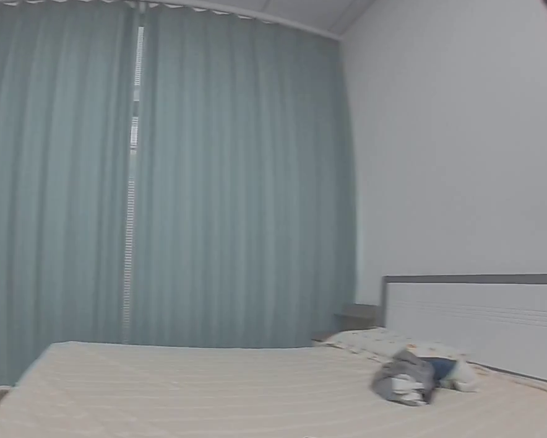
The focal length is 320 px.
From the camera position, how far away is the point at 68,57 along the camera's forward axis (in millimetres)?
1868

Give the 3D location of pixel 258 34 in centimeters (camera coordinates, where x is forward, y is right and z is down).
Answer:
(258.1, -3.4, -149.6)

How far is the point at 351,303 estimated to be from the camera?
2.478 metres

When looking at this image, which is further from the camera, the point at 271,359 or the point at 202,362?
the point at 271,359

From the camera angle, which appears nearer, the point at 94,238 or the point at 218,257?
the point at 94,238

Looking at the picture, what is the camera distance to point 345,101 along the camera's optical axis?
109.69 inches

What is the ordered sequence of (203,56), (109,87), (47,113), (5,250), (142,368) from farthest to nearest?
1. (203,56)
2. (109,87)
3. (47,113)
4. (5,250)
5. (142,368)

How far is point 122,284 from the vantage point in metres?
1.753

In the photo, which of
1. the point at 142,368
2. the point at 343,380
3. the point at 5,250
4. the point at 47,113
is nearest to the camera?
the point at 142,368

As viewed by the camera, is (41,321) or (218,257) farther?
(218,257)

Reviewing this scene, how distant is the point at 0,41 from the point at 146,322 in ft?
7.535

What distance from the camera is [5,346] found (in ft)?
4.432

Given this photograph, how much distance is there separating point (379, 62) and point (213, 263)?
1928 mm

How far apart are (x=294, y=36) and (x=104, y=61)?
1575 mm

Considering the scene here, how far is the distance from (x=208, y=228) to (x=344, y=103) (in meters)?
1.599

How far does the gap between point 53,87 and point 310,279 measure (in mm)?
2211

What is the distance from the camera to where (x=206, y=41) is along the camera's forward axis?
2.363 m

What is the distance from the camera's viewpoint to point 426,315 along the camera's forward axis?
1860mm

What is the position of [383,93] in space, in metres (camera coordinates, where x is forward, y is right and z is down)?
(2.424, 0.828, -0.909)

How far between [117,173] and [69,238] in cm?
50.9

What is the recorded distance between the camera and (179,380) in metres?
0.966

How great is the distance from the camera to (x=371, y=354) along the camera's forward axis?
1644mm

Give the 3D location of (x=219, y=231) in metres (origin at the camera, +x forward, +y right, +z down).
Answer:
(2.097, -0.341, 0.077)
